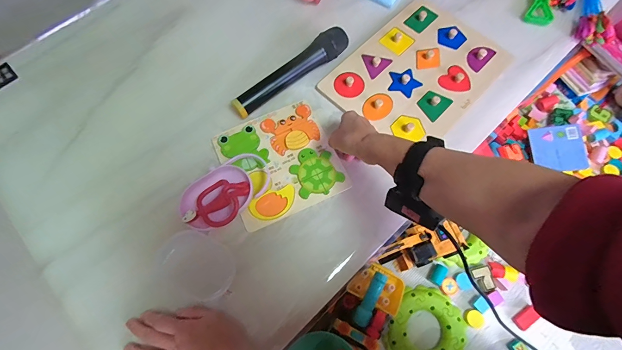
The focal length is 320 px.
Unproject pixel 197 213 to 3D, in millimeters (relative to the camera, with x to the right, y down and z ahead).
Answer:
(-162, 55, 457)

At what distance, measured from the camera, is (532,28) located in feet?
2.027

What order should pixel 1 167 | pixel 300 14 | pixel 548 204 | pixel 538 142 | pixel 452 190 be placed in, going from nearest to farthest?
1. pixel 548 204
2. pixel 452 190
3. pixel 1 167
4. pixel 300 14
5. pixel 538 142

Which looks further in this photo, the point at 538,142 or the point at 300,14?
the point at 538,142

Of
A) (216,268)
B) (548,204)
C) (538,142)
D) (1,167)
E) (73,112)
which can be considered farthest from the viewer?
(538,142)

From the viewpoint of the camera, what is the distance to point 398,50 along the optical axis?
0.582 metres

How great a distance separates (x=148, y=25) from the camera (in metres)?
0.618

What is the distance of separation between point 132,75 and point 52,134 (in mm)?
165

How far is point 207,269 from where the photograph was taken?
447 millimetres

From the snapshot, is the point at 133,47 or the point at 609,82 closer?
the point at 133,47

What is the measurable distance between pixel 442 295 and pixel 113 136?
0.772m

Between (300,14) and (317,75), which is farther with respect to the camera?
(300,14)

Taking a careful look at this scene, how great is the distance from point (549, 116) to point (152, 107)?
101.0 cm

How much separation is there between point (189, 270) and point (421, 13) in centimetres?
59.4

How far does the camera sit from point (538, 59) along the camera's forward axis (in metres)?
0.616

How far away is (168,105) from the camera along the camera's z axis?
56.7 centimetres

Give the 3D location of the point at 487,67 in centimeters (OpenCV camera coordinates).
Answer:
(31.4, -19.2, 56.9)

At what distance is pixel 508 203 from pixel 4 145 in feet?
2.316

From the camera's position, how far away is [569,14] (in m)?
0.606

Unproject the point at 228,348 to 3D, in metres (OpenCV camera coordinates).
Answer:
(-0.100, 0.211, 0.389)

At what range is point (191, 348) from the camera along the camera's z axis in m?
0.398

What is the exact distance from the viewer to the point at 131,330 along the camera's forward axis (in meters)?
0.425

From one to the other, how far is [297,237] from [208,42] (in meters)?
0.415
